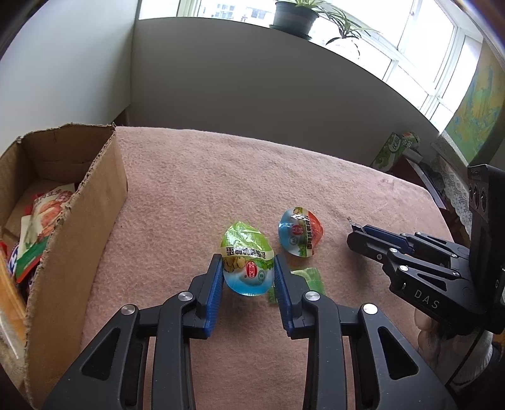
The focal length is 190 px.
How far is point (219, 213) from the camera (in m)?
0.160
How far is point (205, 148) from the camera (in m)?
0.212
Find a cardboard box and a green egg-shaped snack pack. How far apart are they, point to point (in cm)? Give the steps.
Cardboard box: pixel (86, 224), depth ≈ 8.1 cm
Green egg-shaped snack pack: pixel (246, 251), depth ≈ 11.0 cm
Difference across the image ≈ 9.2 cm
Depth difference = 11.0 - 8.1 = 2.9 cm
Distance = sqrt(difference across the image^2 + depth difference^2) = sqrt(9.2^2 + 2.9^2) = 9.6 cm
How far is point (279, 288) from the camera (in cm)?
9.4
